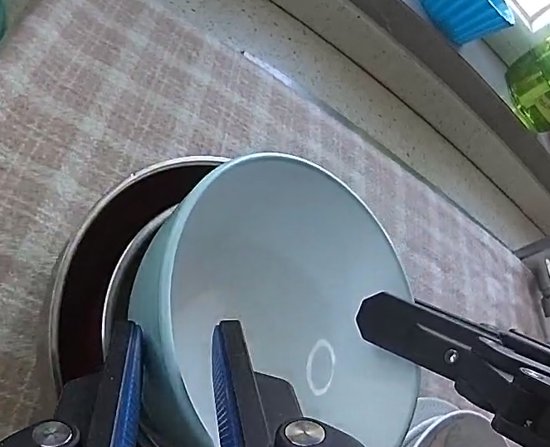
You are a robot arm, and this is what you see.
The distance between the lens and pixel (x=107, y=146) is 10 in.
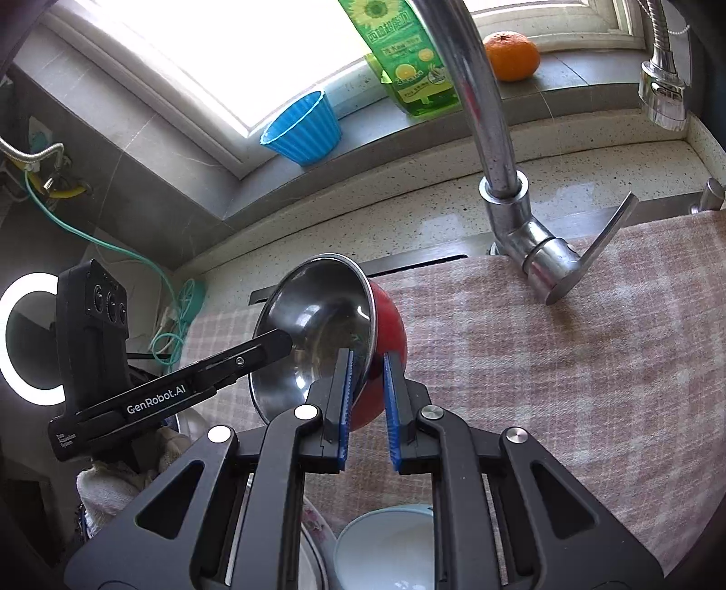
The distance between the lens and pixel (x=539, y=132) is 9 in.
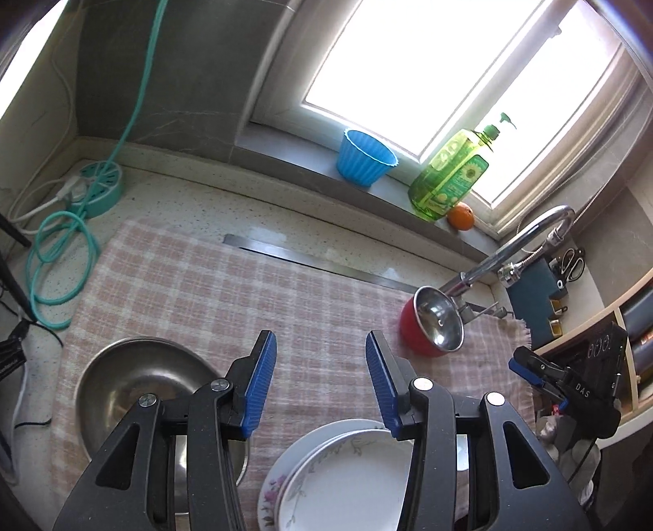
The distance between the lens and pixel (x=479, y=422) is 2 in.
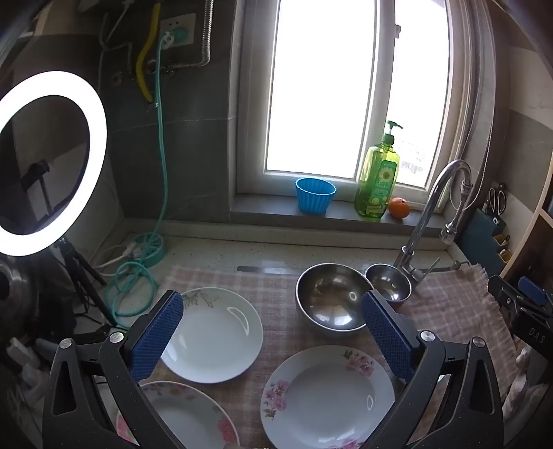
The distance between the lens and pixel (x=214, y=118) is 16 in.
